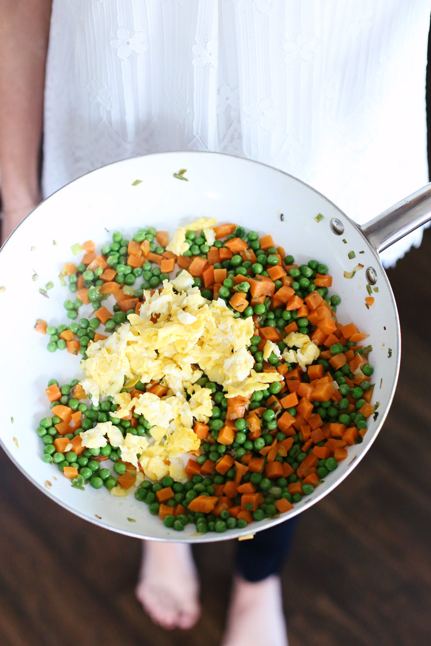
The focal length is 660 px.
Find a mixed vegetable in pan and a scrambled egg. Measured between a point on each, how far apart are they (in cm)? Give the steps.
Mixed vegetable in pan: pixel (203, 376), depth ≈ 49.6 cm
Scrambled egg: pixel (173, 364), depth ≈ 48.3 cm
Gap across the image ≈ 2.4 cm
Depth gap = 49.6 - 48.3 = 1.3 cm
Total distance = √(gap across the image² + depth gap²) = √(2.4² + 1.3²) = 2.7 cm
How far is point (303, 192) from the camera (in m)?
0.504
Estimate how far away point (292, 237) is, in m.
0.531
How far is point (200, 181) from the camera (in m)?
0.532
